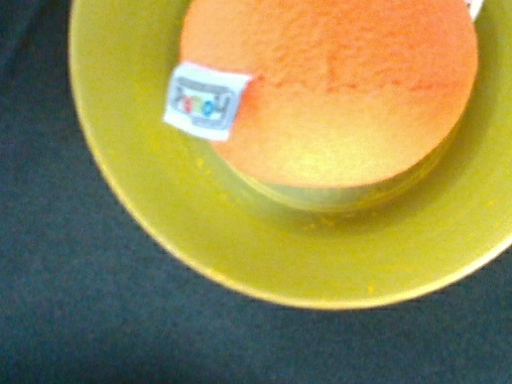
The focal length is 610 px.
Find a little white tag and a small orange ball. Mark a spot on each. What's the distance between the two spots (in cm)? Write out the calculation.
Little white tag: pixel (206, 100), depth ≈ 12.8 cm
Small orange ball: pixel (329, 62), depth ≈ 12.3 cm
Gap in the image plane ≈ 2.6 cm
Depth gap = 12.8 - 12.3 = 0.5 cm
Straight-line distance = sqrt(gap in the image plane^2 + depth gap^2) = sqrt(2.6^2 + 0.5^2) = 2.6 cm
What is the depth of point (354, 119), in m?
0.128
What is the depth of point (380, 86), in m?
0.126
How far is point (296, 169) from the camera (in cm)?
13.8
